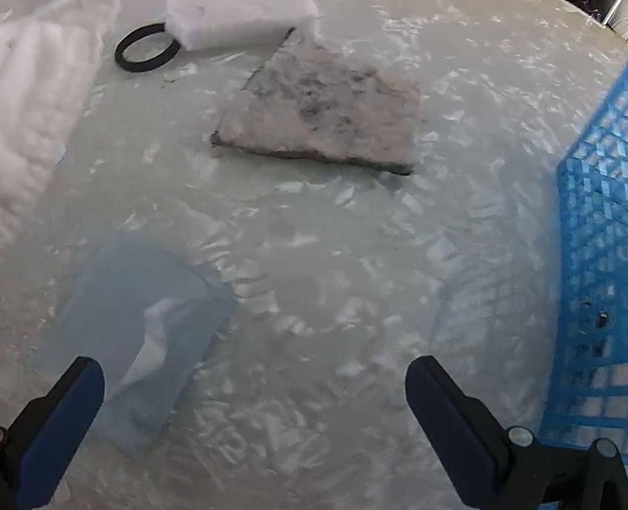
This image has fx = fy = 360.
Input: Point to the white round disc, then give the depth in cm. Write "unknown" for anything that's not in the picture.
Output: unknown
Input: how much farther is the point at 265,177 compared to the point at 62,108
Output: 6.7 centimeters.
Input: I'd like to know the distance between the point at 154,206 and the point at 255,56.
Output: 10.4 centimeters.
Input: Locate the pale blue cloth and estimate the distance from the camera (cm). Write "unknown" for anything that's not in the picture.
Output: 141,325, 13.1 centimeters
Input: How far is the point at 144,124 to the white foam block seen at 239,12? Write "unknown" for anything that's not in the picture.
Output: 8.5 centimeters.
